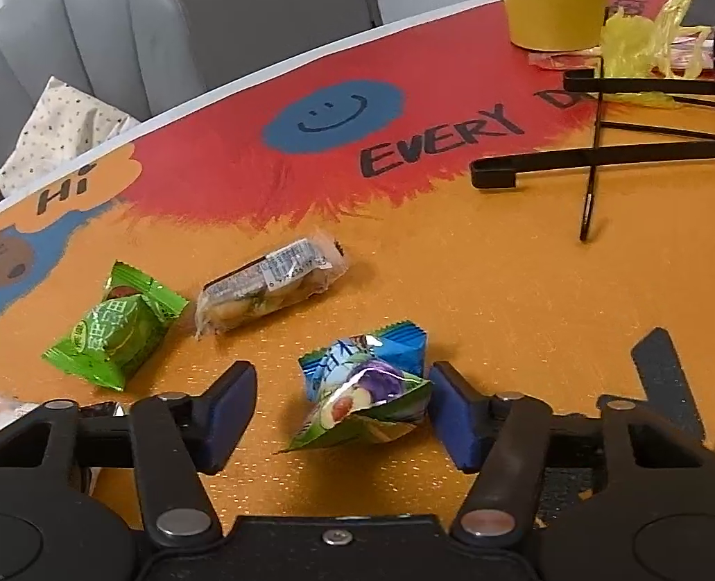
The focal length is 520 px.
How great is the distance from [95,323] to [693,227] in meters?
0.253

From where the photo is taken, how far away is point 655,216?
19.8 cm

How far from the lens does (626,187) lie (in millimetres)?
213

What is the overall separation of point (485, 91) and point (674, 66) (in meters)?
0.124

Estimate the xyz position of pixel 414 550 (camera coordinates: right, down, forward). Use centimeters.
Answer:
(0.7, 3.1, 5.6)

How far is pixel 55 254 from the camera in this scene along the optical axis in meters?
0.296

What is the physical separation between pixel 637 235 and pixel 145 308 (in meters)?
0.206

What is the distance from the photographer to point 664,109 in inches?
9.67

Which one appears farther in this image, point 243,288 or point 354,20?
point 354,20

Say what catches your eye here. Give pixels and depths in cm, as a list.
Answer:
- blue-green snack packet (363, 392): 12.8 cm
- yellow tape roll (551, 3): 29.5 cm

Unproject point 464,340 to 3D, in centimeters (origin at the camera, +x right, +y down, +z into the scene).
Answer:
(3.8, 1.8, 18.2)

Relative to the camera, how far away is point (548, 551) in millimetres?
53

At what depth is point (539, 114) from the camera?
27.1cm

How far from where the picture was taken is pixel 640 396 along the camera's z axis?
5.86 inches

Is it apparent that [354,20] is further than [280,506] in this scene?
Yes

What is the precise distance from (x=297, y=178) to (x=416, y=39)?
19.6cm

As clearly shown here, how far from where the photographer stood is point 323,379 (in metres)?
0.137
